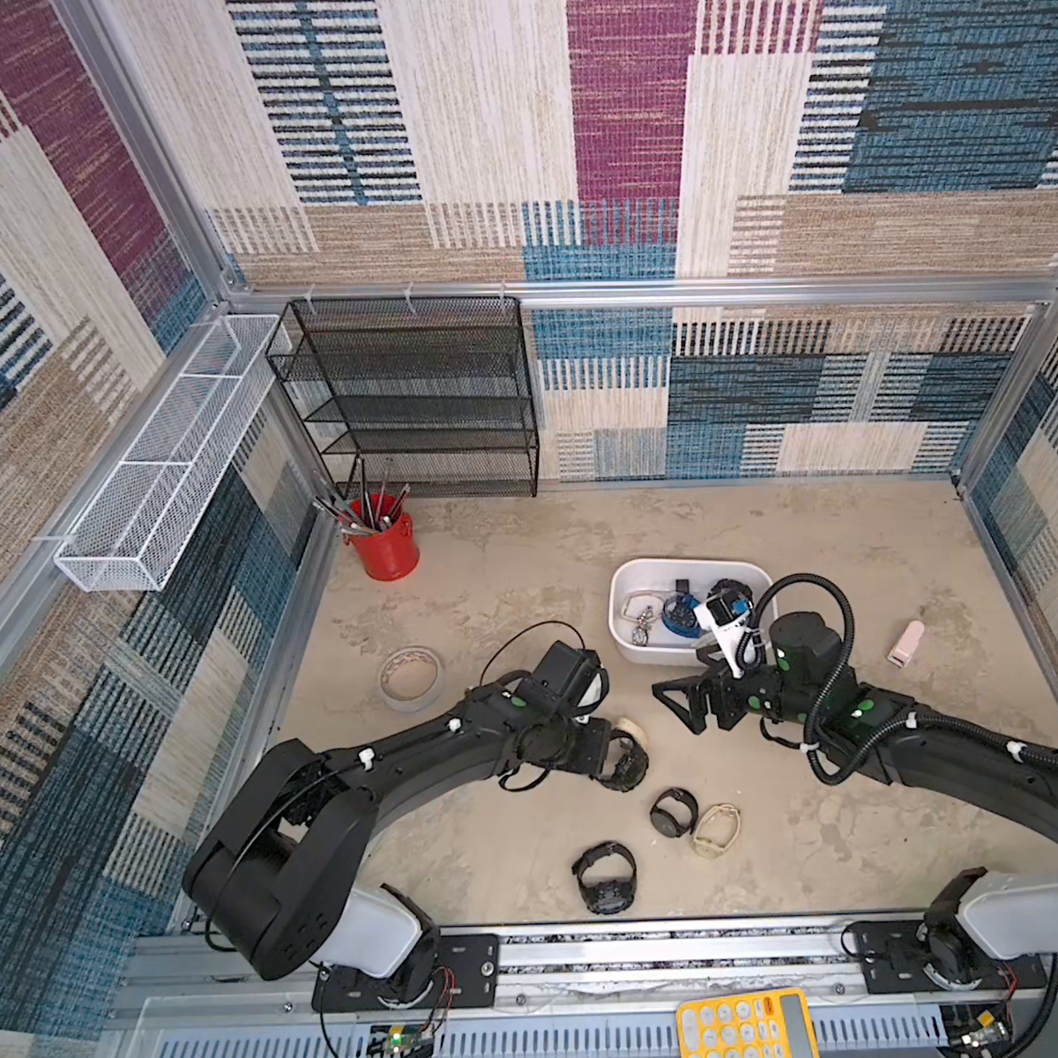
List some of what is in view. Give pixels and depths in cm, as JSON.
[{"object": "black slim band watch", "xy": [674, 813], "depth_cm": 85.6}, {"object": "red pen cup", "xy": [390, 553], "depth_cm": 109.6}, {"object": "black wire shelf rack", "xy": [457, 413], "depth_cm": 115.5}]
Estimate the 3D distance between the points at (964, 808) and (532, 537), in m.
0.761
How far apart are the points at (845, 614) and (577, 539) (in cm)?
57.5
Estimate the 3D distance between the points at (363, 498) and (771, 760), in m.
0.729
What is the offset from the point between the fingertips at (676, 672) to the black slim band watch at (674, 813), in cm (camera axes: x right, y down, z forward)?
-0.1, 18.4, 2.1
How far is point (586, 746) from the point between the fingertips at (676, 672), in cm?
14.2
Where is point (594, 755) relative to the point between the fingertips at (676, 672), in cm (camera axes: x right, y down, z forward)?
-10.0, 8.9, -4.8
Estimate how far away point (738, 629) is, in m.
0.744
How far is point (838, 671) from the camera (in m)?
0.645
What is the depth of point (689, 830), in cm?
84.1
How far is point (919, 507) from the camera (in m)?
1.203
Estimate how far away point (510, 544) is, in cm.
114.8
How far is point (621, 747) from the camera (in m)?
0.913
